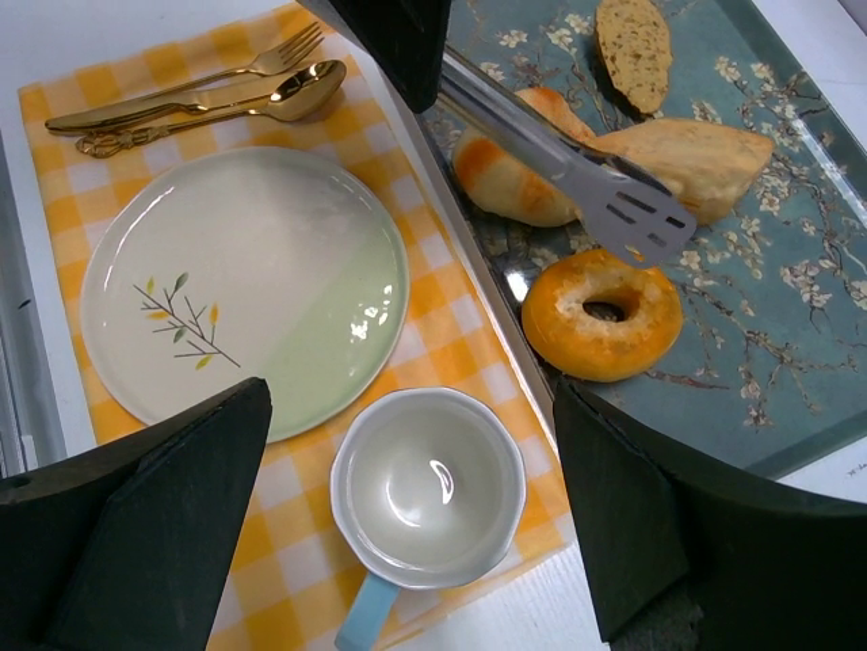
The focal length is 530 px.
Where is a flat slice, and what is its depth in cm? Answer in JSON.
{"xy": [633, 49], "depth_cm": 40.7}
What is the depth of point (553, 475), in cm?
32.4
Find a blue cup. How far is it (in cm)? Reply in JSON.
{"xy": [428, 488], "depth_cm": 31.3}
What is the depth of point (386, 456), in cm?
28.9
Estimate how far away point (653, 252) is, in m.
0.281
